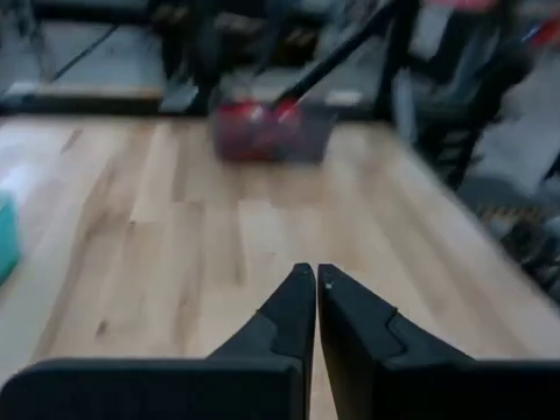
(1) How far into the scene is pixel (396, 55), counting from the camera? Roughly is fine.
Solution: 71 centimetres
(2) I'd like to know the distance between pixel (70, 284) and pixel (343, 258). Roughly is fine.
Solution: 28 centimetres
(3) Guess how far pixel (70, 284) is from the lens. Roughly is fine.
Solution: 37 centimetres
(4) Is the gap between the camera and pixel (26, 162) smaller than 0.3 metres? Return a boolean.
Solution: False
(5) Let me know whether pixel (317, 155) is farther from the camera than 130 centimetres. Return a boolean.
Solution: False
